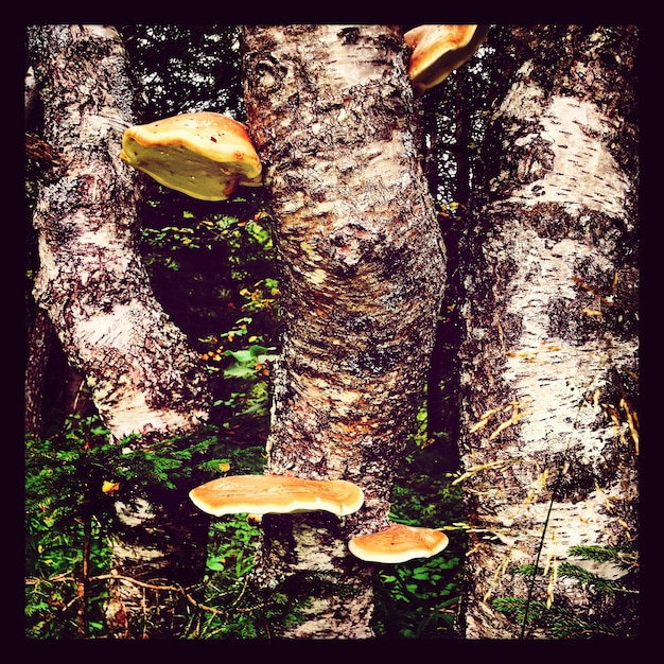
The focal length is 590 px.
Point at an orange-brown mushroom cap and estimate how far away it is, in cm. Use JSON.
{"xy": [276, 494], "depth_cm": 56.6}
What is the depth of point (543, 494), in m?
0.644
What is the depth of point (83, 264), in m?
0.728
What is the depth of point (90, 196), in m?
0.738
